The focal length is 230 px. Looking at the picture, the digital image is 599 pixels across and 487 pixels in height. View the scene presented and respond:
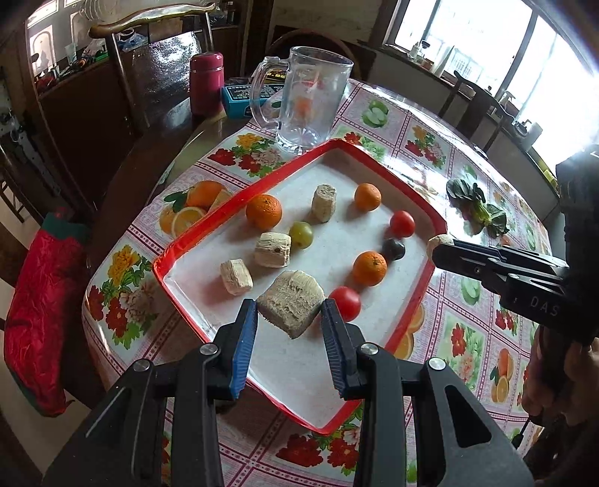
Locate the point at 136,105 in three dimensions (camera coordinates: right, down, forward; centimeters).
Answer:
(-41.5, -38.5, 43.9)

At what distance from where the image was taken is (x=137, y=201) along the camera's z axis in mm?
251

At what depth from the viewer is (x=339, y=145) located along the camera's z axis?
0.310m

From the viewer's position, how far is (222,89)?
347 millimetres

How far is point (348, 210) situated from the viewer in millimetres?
276

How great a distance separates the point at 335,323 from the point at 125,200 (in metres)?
0.305

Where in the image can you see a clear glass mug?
(308, 107)

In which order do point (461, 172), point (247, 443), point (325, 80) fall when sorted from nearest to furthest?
point (247, 443) → point (325, 80) → point (461, 172)

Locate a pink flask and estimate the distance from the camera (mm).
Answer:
[206,82], 326 mm

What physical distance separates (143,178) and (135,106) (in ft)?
1.256

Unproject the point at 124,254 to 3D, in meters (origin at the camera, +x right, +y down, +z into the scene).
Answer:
(-0.175, 0.009, 0.201)

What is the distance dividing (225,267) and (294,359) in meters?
0.100

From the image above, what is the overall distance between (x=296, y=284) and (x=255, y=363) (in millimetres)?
104

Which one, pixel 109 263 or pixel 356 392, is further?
pixel 109 263

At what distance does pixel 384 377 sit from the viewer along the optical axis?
0.197ft

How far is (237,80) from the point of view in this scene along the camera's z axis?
0.481m

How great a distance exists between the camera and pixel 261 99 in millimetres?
333

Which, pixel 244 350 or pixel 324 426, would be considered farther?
pixel 324 426

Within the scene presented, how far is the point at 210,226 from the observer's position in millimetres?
214
